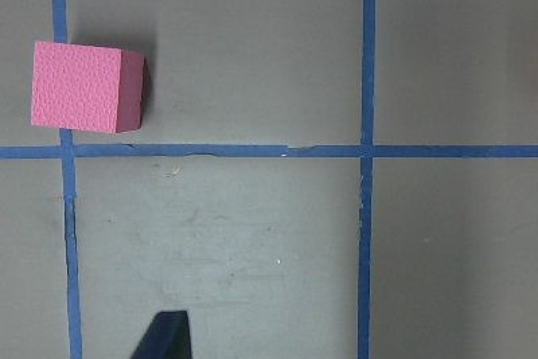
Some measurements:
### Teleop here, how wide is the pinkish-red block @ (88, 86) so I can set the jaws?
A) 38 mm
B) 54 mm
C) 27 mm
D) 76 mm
D) 76 mm

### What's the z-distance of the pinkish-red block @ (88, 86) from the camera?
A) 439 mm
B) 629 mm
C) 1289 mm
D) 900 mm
A) 439 mm

